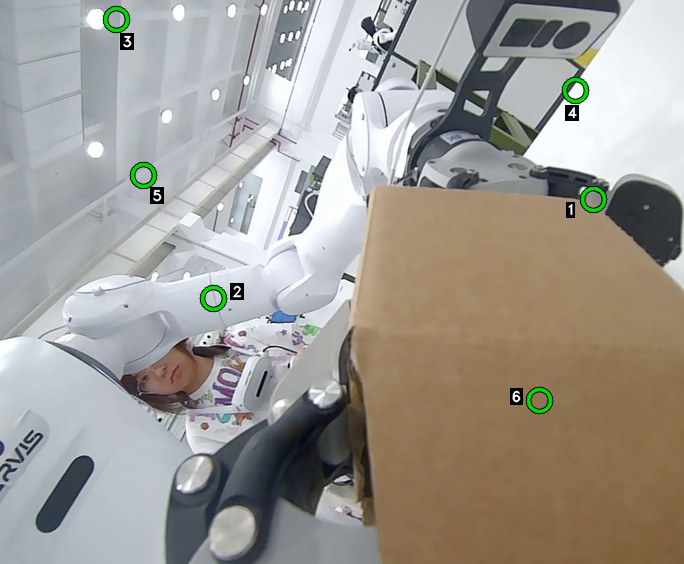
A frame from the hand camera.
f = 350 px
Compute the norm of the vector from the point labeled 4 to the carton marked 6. 0.56 m
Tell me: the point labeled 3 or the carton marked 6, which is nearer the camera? the carton marked 6
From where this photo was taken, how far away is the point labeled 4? 0.44 m
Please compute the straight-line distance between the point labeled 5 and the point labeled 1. 6.39 m
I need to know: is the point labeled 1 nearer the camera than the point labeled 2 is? yes
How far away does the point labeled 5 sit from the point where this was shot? 5.48 m
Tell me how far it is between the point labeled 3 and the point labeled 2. 5.22 m
